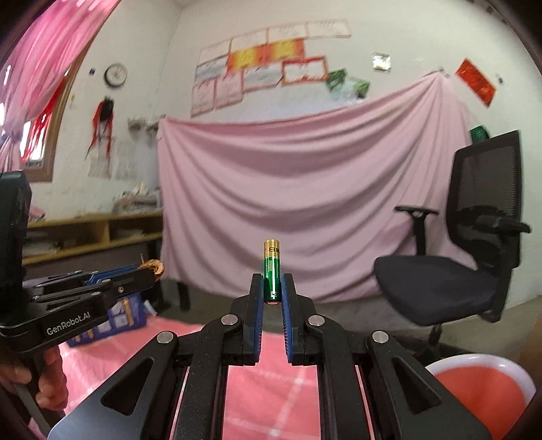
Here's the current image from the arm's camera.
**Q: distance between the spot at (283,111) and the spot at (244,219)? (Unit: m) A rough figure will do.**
~0.65 meters.

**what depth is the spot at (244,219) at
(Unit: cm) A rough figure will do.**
~108 centimeters.

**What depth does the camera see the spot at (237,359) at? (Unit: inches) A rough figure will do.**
~3 inches.

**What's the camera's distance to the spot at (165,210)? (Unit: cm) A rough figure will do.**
~113 centimeters.

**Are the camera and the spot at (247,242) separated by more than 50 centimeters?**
Yep.

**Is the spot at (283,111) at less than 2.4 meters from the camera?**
Yep.

